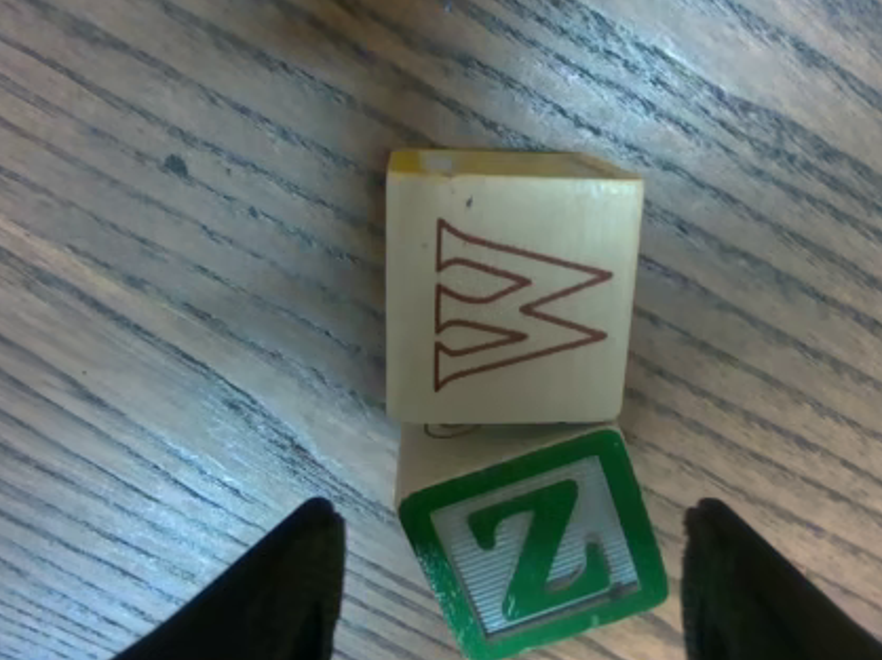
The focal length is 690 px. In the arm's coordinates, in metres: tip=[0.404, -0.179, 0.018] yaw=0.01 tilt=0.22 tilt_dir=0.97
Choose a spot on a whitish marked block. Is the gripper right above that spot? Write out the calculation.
Whitish marked block: at (513, 224)
Spot straight below the gripper: (497, 538)
Gap right in the image: about 0.001 m
Gap up in the image: about 0.045 m
Image right, in the arm's axes = (cos(yaw), sin(yaw)) = (cos(0.01), sin(0.01)) = (1.000, 0.010)
Image up, in the arm's axes = (-sin(yaw), cos(yaw)) = (-0.010, 1.000)
Move = gap right * image right + gap up * image up = 0.001 * (1.000, 0.010) + 0.045 * (-0.010, 1.000) = (0.001, 0.045) m
Target = tip + move = (0.404, -0.179) + (0.001, 0.045) = (0.405, -0.134) m
Distance to move = sqrt(0.001^2 + 0.045^2) = 0.045 m
Lined up (within 0.02 m)? 0.045 >= 0.02, so no
